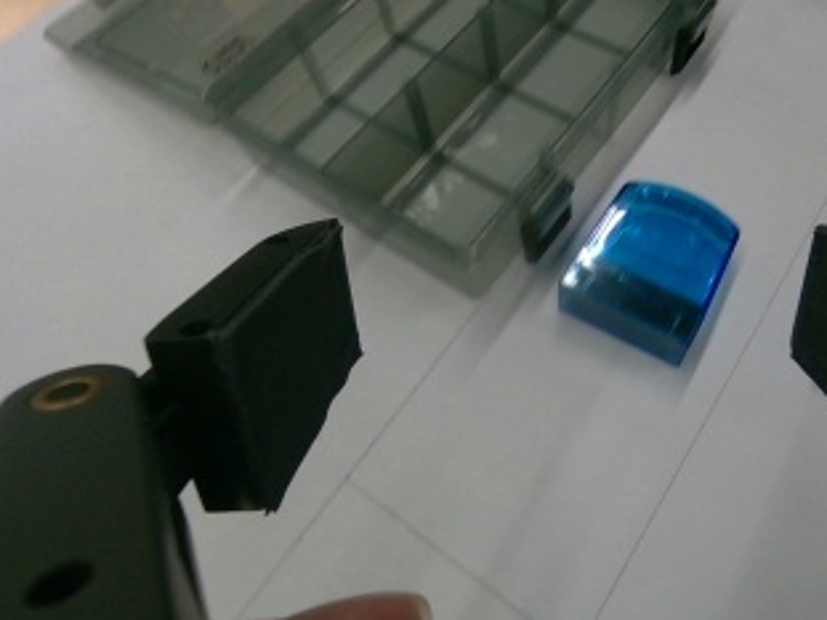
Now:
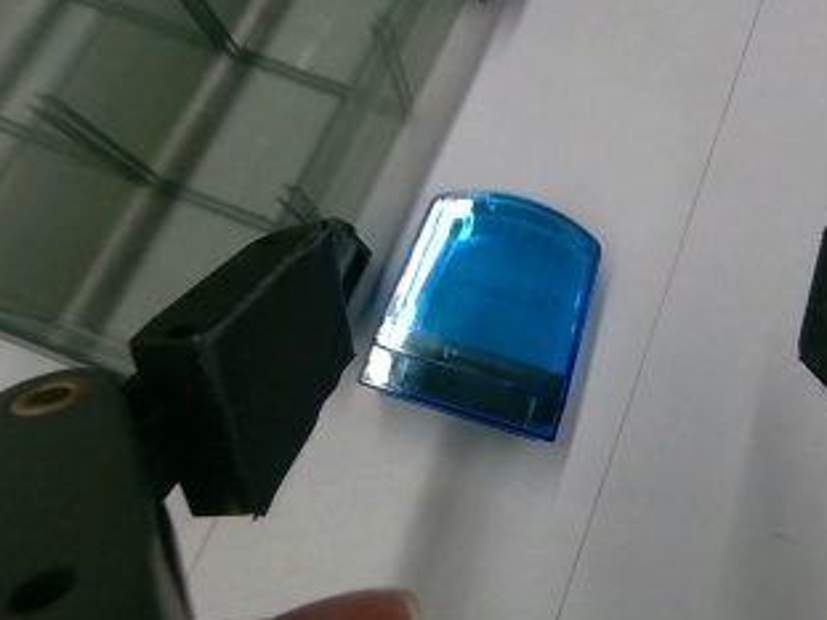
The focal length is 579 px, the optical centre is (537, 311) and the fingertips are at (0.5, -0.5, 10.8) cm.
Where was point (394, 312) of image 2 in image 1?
[589, 246]
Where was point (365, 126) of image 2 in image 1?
[581, 142]
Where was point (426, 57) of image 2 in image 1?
[628, 105]
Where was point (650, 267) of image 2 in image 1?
[771, 264]
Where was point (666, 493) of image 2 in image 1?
[763, 421]
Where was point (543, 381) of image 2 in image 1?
[687, 306]
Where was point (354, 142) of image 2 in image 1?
[572, 151]
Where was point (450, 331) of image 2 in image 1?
[625, 264]
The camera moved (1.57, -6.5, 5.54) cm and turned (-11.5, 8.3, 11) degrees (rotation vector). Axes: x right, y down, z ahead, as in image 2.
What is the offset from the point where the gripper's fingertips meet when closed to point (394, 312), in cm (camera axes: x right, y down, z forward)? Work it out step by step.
Match in image 1: (589, 246)
Lens distortion: small
With the camera's turn undone = (589, 246) rotated by (11.5, -8.3, -11) degrees = (480, 124)
Shift in y = 124 - 312 = -188 px
Pixels from centre = 124 - 311 = -187 px
Depth = (focal length · move down - pixels from centre · move ahead) / shift = (579 · (-6.5) - (-187) · 5.54) / (-188) = (-3763.5 - (-1035.98)) / (-188) = -2727.52 / (-188) = 14.5 cm
Right of the camera = (x - centre x) · depth / focal length = (394 - 537) · 14.5 / 579 = -3.6 cm
Down from the camera = (y - centre y) · depth / focal length = (312 - 311) · 14.5 / 579 = 0.0 cm
From the fingertips = (right, down, depth) - fingertips = (-3.6, 0.0, 14.5) - (0.5, -0.5, 10.8) = (-4.1, 0.5, 3.7) cm
Between the fingers? no
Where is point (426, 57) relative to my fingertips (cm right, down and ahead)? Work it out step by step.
Match in image 1: (628, 105)
Lens distortion: small
With the camera's turn undone = (628, 105) rotated by (11.5, -8.3, -11) degrees = (492, -42)
Shift in y = -42 - 57 = -99 px
Pixels from centre = -42 - 311 = -353 px
Depth = (focal length · move down - pixels from centre · move ahead) / shift = (579 · (-6.5) - (-353) · 5.54) / (-99) = (-3763.5 - (-1955.62)) / (-99) = -1807.88 / (-99) = 18.3 cm
Right of the camera = (x - centre x) · depth / focal length = (426 - 537) · 18.3 / 579 = -3.5 cm
Down from the camera = (y - centre y) · depth / focal length = (57 - 311) · 18.3 / 579 = -8.0 cm
From the fingertips = (right, down, depth) - fingertips = (-3.5, -8.0, 18.3) - (0.5, -0.5, 10.8) = (-4.0, -7.5, 7.5) cm
Between the fingers? no
